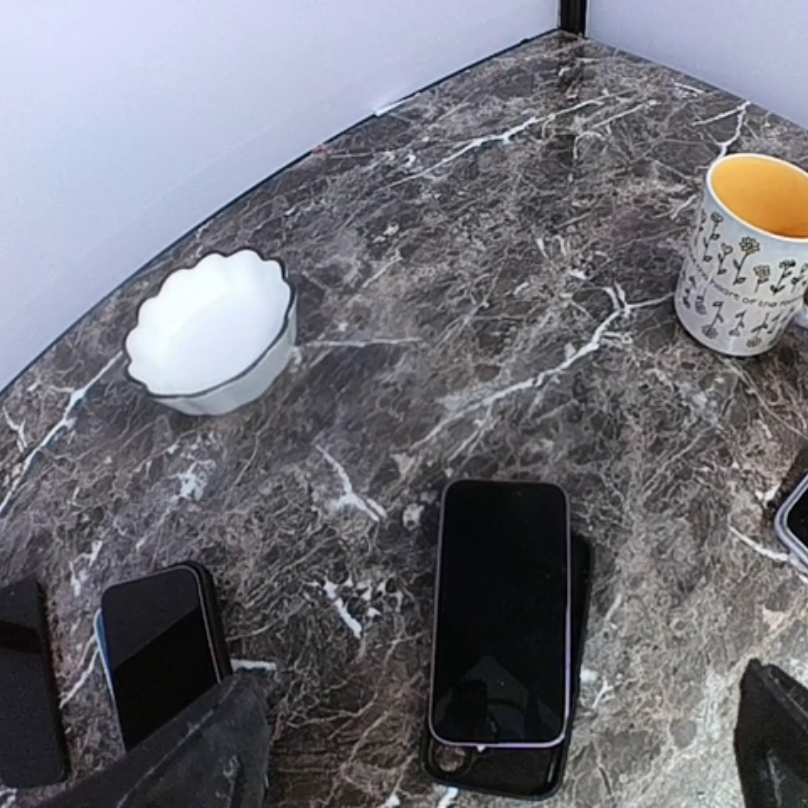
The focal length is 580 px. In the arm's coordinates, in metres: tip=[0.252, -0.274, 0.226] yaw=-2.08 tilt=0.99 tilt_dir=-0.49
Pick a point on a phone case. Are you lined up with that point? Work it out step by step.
Phone case: pixel (500, 773)
Going straight down, the gripper lands at: (510, 727)
Gap right in the picture ≈ -0.004 m
Gap up in the picture ≈ -0.025 m
Picture right, in the arm's axes = (cos(yaw), sin(yaw)) = (cos(-2.08), sin(-2.08)) = (-0.487, -0.873)
Picture up, in the arm's axes = (-sin(yaw), cos(yaw)) = (0.873, -0.487)
Move = gap right × picture right + gap up × picture up = -0.004 × (-0.487, -0.873) + (-0.025) × (0.873, -0.487) = (-0.020, 0.016) m
Target = tip + move = (0.252, -0.274) + (-0.020, 0.016) = (0.232, -0.258) m
Distance to move = √((-0.020)² + 0.016²) = 0.026 m
Lined up (within 0.02 m)? 0.026 ≥ 0.02, so no
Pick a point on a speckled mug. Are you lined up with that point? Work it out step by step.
Speckled mug: pixel (751, 244)
Going straight down, the gripper lands at: (510, 727)
Gap right in the picture ≈ 0.146 m
Gap up in the picture ≈ 0.234 m
Picture right, in the arm's axes = (cos(yaw), sin(yaw)) = (cos(-2.08), sin(-2.08)) = (-0.487, -0.873)
Picture up, in the arm's axes = (-sin(yaw), cos(yaw)) = (0.873, -0.487)
Move = gap right × picture right + gap up × picture up = 0.146 × (-0.487, -0.873) + 0.234 × (0.873, -0.487) = (0.133, -0.241) m
Target = tip + move = (0.252, -0.274) + (0.133, -0.241) = (0.385, -0.515) m
Distance to move = √(0.133² + (-0.241)²) = 0.275 m
Lined up (within 0.02 m)? 0.275 ≥ 0.02, so no
